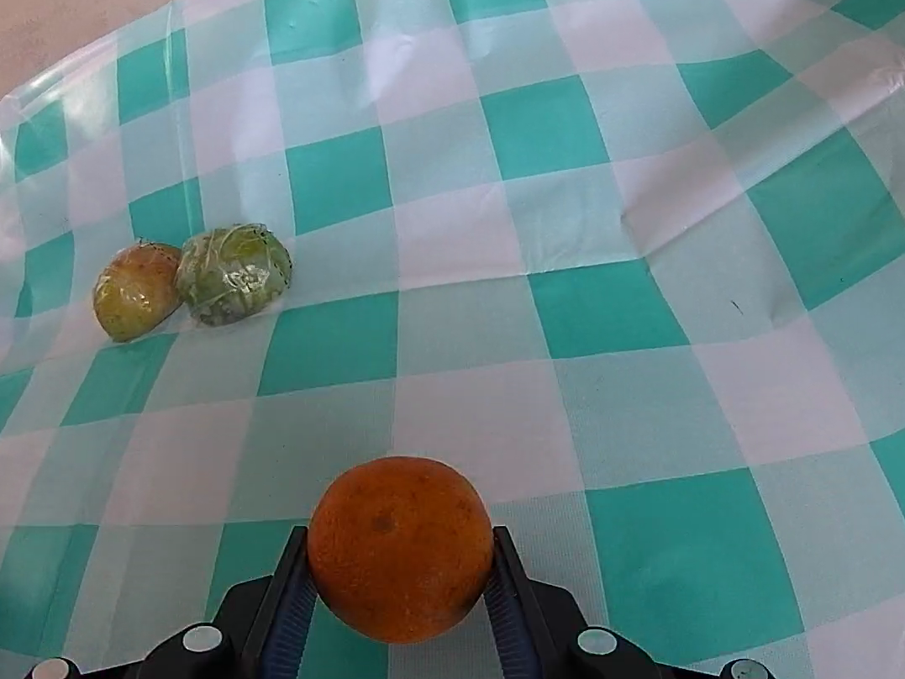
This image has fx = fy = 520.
<question>Which way would a fan aimed from the green fruit at (x=137, y=288) at the large orange at (x=398, y=531) push the air, right or left as seen by the camera?
A) right
B) left</question>
<answer>A</answer>
<question>Two claims: the large orange at (x=398, y=531) is to the left of the green fruit at (x=137, y=288), or the large orange at (x=398, y=531) is to the right of the green fruit at (x=137, y=288), from the camera's view. Which direction appears in the true claim: right or left?
A) right
B) left</question>
<answer>A</answer>
<question>Switching sharp focus from the large orange at (x=398, y=531) to the green fruit at (x=137, y=288), should the focus distance move nearer or farther?
A) nearer
B) farther</question>
<answer>B</answer>
<question>Would the green fruit at (x=137, y=288) lead if the green fruit at (x=137, y=288) and the large orange at (x=398, y=531) got reeled in toward the camera together?
A) no
B) yes</question>
<answer>A</answer>
